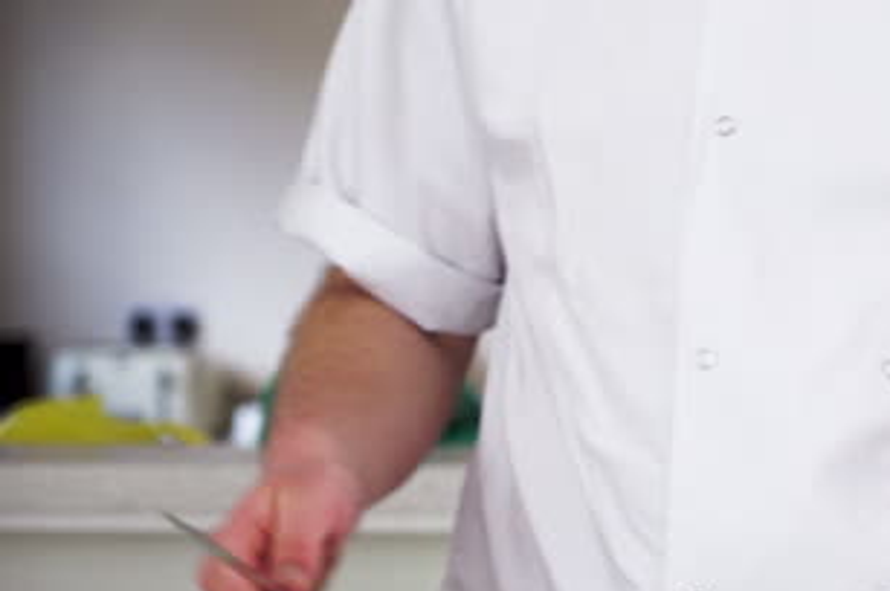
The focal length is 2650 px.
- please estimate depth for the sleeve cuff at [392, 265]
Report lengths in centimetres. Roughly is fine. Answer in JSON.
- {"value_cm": 186}
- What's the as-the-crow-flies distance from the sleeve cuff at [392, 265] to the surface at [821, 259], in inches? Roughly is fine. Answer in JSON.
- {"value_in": 13}
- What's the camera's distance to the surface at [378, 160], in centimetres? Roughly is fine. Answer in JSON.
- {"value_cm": 186}
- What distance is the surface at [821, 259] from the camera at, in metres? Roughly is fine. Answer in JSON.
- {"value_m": 1.68}
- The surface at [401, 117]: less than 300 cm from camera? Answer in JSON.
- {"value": true}
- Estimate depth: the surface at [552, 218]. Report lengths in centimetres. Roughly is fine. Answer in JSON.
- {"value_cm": 175}
